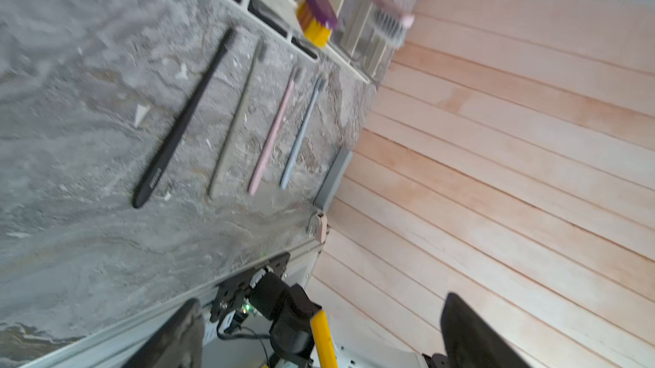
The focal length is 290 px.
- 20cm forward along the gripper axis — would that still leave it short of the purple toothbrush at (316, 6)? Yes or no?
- No.
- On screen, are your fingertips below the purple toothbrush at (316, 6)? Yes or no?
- Yes.
